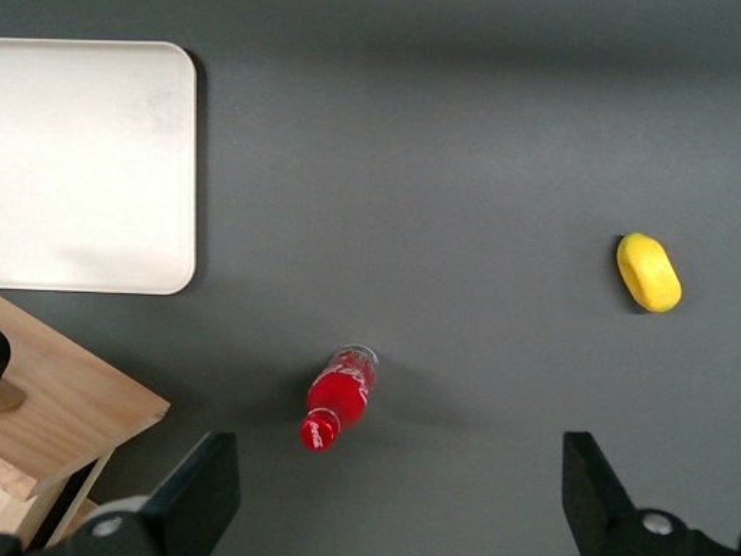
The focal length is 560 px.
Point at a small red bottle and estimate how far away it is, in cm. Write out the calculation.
Location: (338, 395)
Endpoints: (315, 382), (360, 413)
Apparent size = √((360 - 315)² + (413 - 382)²) = 55 px
True size ≈ 4.9 cm
Depth = focal length · true size / apparent size = 560 · 4.9 / 55 = 49.9 cm
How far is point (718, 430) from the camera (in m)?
0.61
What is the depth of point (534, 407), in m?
0.61
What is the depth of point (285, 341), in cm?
61.4
